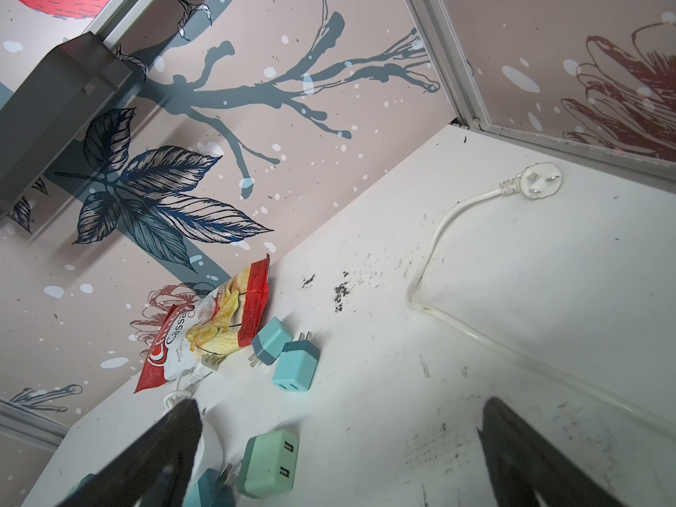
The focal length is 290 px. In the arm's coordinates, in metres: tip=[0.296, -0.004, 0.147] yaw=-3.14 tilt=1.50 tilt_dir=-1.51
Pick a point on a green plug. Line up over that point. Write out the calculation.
Green plug: at (270, 456)
Where the gripper would land: below the image
Error right in the image ≈ -0.155 m
Error up in the image ≈ 0.066 m
Image right, in the arm's axes = (cos(yaw), sin(yaw)) = (cos(-3.14), sin(-3.14)) = (-1.000, -0.002)
Image up, in the arm's axes = (-sin(yaw), cos(yaw)) = (0.002, -1.000)
Move = error right * image right + error up * image up = -0.155 * (-1.000, -0.002) + 0.066 * (0.002, -1.000) = (0.155, -0.066) m
Goal = tip + move = (0.296, -0.004) + (0.155, -0.066) = (0.451, -0.070) m
Distance to move = sqrt(0.155^2 + (-0.066)^2) = 0.168 m
Lined up before the move (within 0.02 m)? 0.168 >= 0.02, so no
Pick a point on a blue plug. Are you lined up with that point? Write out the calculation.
Blue plug: at (298, 361)
Where the gripper would land: below the image
Error right in the image ≈ -0.132 m
Error up in the image ≈ 0.144 m
Image right, in the arm's axes = (cos(yaw), sin(yaw)) = (cos(-3.14), sin(-3.14)) = (-1.000, -0.002)
Image up, in the arm's axes = (-sin(yaw), cos(yaw)) = (0.002, -1.000)
Move = error right * image right + error up * image up = -0.132 * (-1.000, -0.002) + 0.144 * (0.002, -1.000) = (0.132, -0.144) m
Goal = tip + move = (0.296, -0.004) + (0.132, -0.144) = (0.428, -0.148) m
Distance to move = sqrt(0.132^2 + (-0.144)^2) = 0.195 m
Lined up (within 0.02 m)? 0.195 >= 0.02, so no
